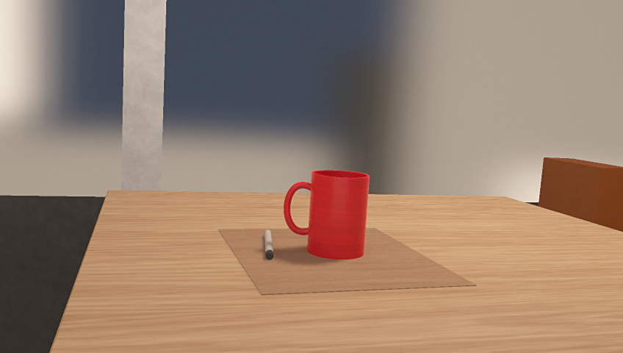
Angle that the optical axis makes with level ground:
8 degrees
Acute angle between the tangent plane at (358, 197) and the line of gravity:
0 degrees
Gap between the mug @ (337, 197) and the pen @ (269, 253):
32mm
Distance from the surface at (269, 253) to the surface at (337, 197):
116mm
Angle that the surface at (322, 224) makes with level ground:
90 degrees
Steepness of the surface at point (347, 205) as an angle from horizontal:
90 degrees
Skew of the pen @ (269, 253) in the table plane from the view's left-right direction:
85 degrees
